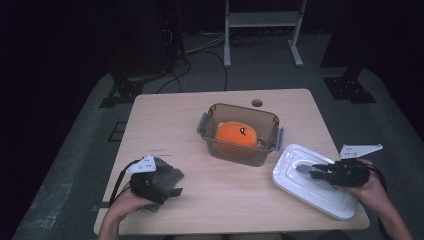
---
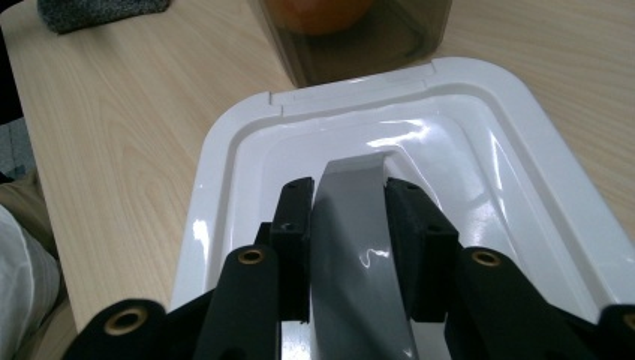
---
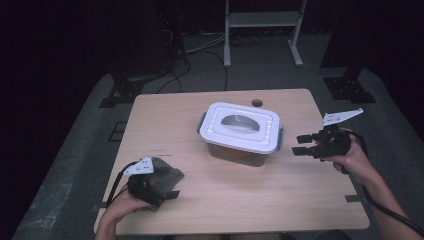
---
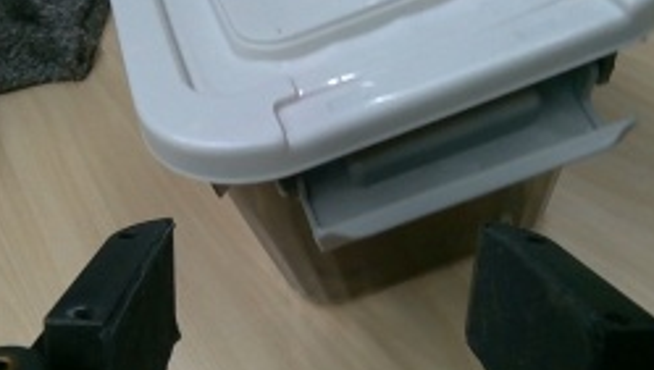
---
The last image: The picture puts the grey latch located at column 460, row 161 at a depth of 0.175 m.
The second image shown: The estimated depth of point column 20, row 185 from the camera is 0.376 m.
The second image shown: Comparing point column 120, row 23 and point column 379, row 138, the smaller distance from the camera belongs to point column 379, row 138.
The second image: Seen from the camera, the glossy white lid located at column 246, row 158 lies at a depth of 0.170 m.
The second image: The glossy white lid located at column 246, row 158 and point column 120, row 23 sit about 0.353 m from each other.
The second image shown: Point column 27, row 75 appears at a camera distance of 0.363 m.
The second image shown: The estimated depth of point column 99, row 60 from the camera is 0.354 m.
